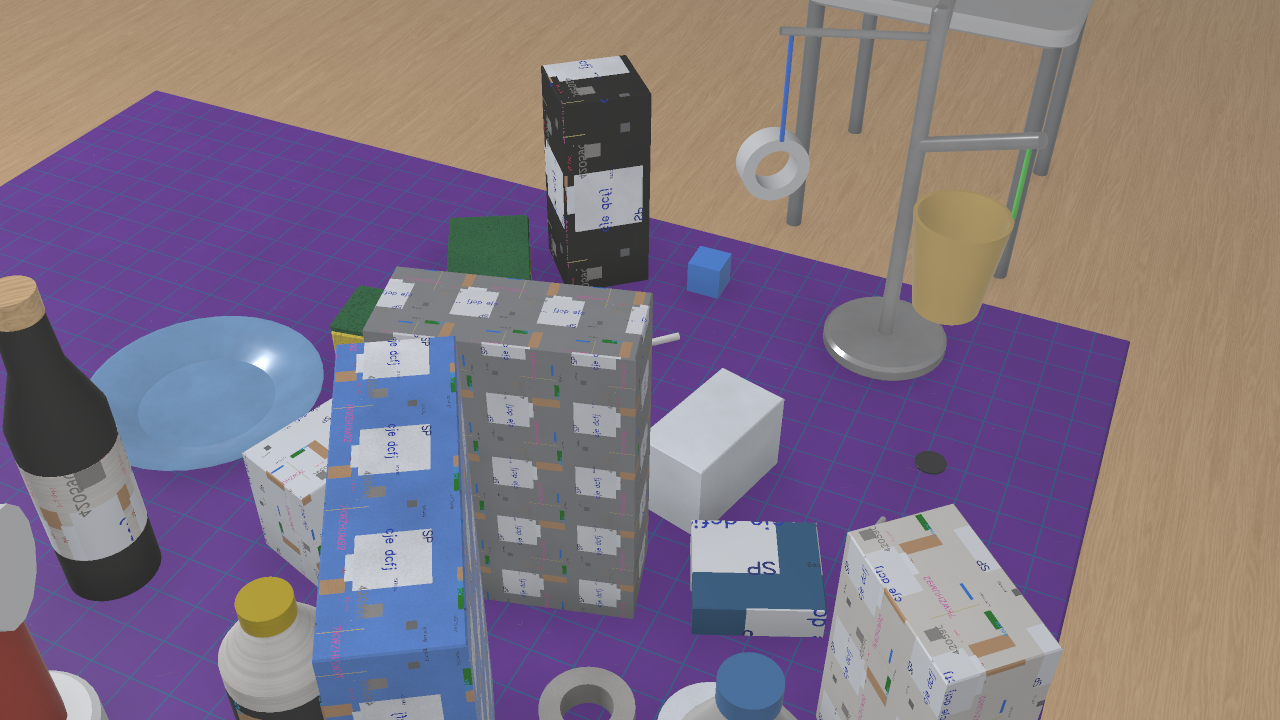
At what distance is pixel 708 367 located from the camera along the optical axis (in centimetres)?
100.6

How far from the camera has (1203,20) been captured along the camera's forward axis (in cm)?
299.9

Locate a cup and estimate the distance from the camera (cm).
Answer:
(953, 263), 86.2 cm

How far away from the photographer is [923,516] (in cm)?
65.5

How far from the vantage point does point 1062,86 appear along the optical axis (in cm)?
231.1

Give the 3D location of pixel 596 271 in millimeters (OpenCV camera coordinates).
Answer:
(-38, -77, 1075)

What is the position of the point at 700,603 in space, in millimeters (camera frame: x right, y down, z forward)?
(38, 154, 784)

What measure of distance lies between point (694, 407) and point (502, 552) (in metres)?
0.18

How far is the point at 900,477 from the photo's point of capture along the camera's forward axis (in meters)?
0.91

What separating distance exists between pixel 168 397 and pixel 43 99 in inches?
78.00

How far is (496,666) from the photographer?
779 millimetres

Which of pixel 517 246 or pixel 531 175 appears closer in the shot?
pixel 517 246

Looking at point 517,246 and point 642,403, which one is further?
point 517,246

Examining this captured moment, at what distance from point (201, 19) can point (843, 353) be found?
242.3cm

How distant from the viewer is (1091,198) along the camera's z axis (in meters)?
2.37

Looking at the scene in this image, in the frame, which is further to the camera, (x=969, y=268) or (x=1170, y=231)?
(x=1170, y=231)

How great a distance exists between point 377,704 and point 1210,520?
5.080 ft

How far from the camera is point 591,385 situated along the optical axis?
684 millimetres
